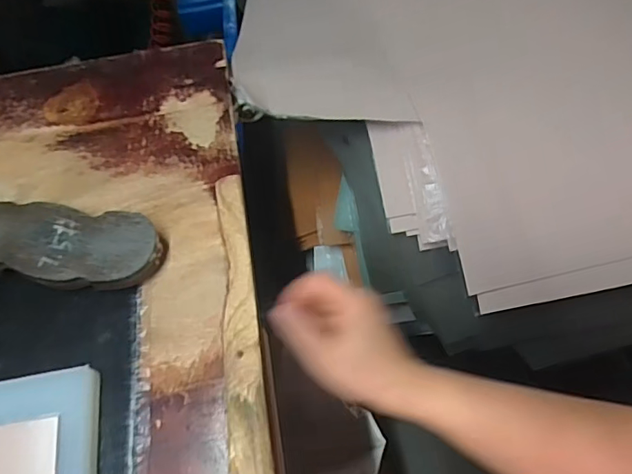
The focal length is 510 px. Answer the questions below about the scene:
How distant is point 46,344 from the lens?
17.61 inches

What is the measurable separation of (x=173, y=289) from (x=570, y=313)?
531 millimetres

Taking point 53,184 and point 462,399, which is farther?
point 53,184

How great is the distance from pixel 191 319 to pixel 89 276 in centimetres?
9.5

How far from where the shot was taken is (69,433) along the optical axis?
388mm

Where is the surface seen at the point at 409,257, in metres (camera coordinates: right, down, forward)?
(0.125, 0.027, 0.689)

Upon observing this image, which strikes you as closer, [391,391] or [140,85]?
[391,391]

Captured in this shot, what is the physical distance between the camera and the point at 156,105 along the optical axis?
1.929 feet

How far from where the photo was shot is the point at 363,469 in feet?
2.895

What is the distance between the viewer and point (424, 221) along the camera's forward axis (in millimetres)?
590

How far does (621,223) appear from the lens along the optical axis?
646 millimetres

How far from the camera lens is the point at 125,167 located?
54.3 cm

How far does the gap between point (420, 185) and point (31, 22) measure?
733 mm

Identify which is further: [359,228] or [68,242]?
[359,228]

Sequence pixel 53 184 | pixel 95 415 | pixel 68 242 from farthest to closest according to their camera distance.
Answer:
pixel 53 184 → pixel 68 242 → pixel 95 415

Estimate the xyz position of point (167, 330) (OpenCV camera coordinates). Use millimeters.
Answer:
(-131, 83, 453)

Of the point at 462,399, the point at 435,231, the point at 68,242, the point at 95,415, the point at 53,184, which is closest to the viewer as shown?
the point at 462,399

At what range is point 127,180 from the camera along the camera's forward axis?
53.5cm

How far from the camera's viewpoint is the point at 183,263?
0.486 meters

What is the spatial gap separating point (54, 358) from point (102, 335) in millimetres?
42

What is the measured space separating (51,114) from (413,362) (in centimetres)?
49.0

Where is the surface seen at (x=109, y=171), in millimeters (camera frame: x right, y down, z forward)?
(-218, -70, 541)

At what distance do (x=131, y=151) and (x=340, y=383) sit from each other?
1.139 ft
